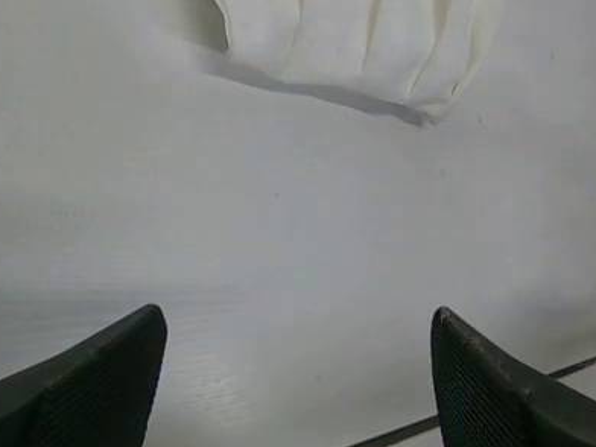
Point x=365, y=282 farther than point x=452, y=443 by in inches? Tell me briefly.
Taking point x=452, y=443 as the reference, point x=365, y=282 is farther away by 11.0 inches.
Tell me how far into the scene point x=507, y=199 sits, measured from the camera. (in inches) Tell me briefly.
The camera is separated from point x=507, y=199 by 21.2 inches.
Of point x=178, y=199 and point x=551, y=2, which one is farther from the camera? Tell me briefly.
Looking at point x=551, y=2 and point x=178, y=199, the one further back is point x=551, y=2.
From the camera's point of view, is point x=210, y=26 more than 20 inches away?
No.
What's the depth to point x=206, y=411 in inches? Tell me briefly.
Point x=206, y=411 appears at a camera distance of 12.2 inches.
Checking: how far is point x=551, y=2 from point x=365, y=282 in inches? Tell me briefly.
The vector from point x=551, y=2 to point x=365, y=282 has a length of 14.6 inches.
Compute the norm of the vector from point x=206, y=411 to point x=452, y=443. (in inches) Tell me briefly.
The actual distance between point x=206, y=411 and point x=452, y=443 is close to 8.4 inches.
